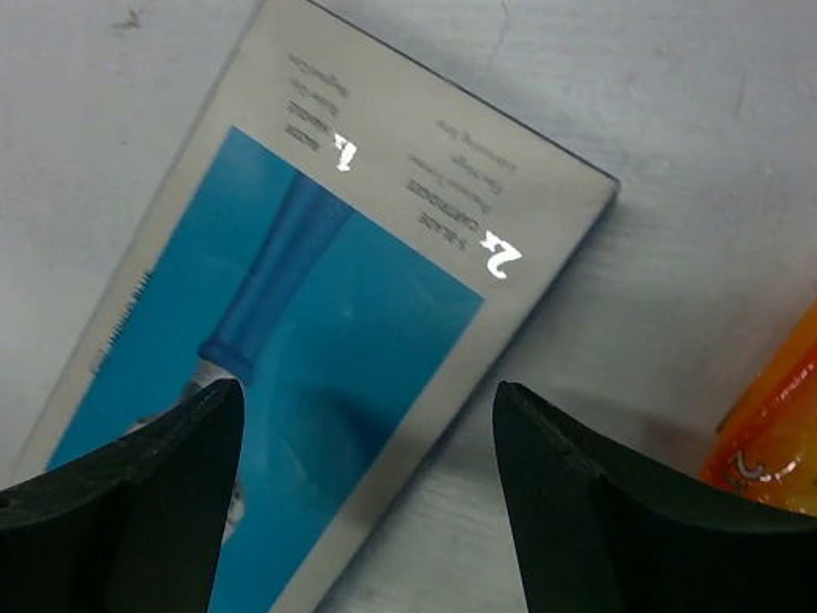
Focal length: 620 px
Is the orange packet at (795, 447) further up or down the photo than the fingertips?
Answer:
Down.
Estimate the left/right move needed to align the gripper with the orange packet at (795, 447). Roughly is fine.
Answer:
10 cm right.
